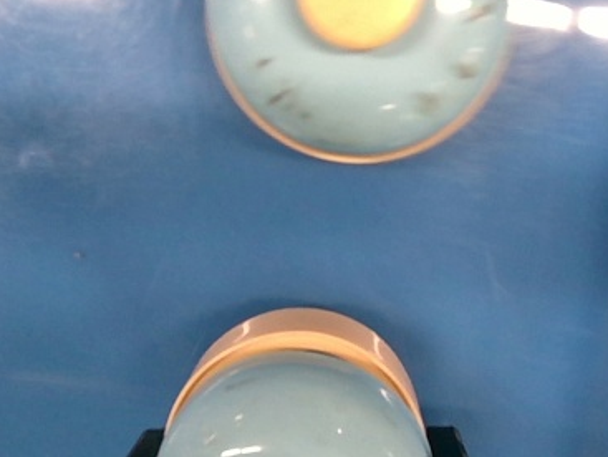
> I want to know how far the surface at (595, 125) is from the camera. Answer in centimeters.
14.3 cm
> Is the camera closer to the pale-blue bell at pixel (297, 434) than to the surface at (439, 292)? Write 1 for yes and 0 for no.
1
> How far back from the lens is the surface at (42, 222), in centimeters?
16.0 cm
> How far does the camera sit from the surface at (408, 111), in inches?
4.5 in
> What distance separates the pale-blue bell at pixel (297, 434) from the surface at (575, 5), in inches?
4.3 in
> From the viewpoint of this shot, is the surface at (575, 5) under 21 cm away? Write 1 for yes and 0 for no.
1
